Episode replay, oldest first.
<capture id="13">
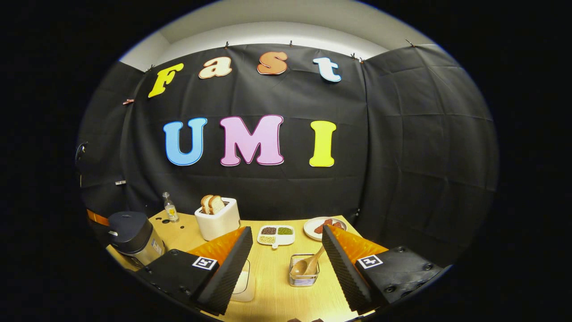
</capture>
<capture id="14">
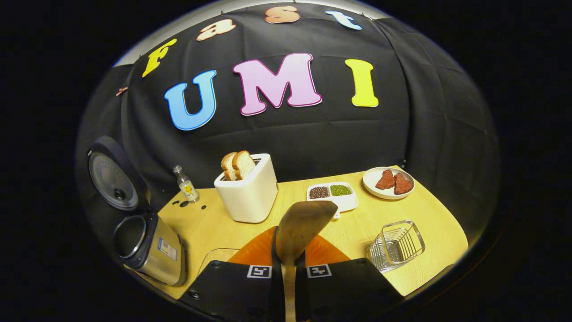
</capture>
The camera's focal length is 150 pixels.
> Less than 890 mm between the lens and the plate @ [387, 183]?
yes
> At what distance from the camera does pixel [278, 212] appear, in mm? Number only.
430
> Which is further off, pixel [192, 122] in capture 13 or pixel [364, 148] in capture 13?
pixel [364, 148] in capture 13
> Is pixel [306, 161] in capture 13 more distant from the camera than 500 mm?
yes
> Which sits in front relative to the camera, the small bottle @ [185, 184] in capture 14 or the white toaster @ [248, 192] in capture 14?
white toaster
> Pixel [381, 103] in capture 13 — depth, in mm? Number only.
825
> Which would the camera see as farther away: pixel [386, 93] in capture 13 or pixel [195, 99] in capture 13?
pixel [386, 93] in capture 13
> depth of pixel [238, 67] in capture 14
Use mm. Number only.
455
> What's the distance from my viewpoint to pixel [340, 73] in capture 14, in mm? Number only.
511
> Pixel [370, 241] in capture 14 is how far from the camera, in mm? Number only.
252
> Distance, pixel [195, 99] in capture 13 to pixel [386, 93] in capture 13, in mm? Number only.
1340
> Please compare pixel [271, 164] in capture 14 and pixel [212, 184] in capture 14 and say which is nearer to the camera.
pixel [271, 164] in capture 14
